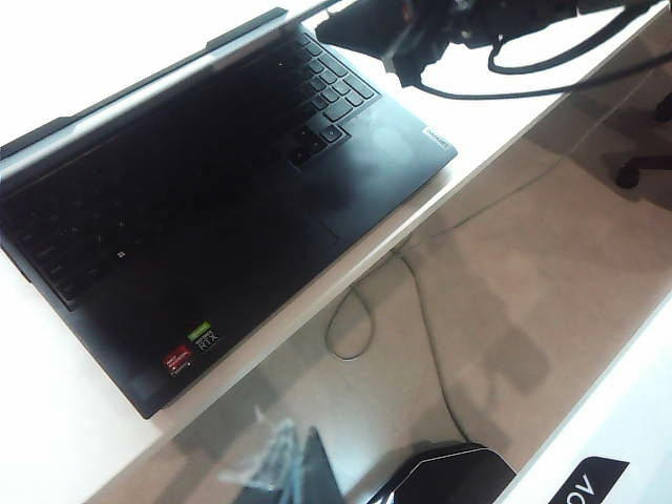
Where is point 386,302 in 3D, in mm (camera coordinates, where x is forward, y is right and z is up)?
(1232, 109, -129)

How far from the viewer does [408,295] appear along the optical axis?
4.105 feet

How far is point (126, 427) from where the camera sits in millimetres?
331

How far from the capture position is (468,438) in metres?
1.105

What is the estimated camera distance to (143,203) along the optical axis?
39.4cm

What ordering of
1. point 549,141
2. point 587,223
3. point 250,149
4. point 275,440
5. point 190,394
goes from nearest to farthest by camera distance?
point 190,394
point 250,149
point 275,440
point 587,223
point 549,141

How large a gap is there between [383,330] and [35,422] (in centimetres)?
92.7

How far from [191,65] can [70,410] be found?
34.7 cm

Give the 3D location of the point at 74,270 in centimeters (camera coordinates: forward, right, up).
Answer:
(36.0, -20.3, -1.3)

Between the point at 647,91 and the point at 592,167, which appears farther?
the point at 647,91

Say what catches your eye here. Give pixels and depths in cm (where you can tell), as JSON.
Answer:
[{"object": "cable", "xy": [366, 316]}, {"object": "touchpad", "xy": [261, 247], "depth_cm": 39.0}, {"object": "keypad", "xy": [156, 200], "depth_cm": 39.7}]

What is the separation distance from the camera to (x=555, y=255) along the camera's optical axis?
4.537 ft

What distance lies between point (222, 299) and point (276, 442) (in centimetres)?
77.4

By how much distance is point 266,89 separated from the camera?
0.471m

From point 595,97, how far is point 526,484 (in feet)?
5.722

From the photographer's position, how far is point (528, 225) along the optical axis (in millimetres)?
1418

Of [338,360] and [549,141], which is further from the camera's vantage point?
[549,141]

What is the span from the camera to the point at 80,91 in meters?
0.465
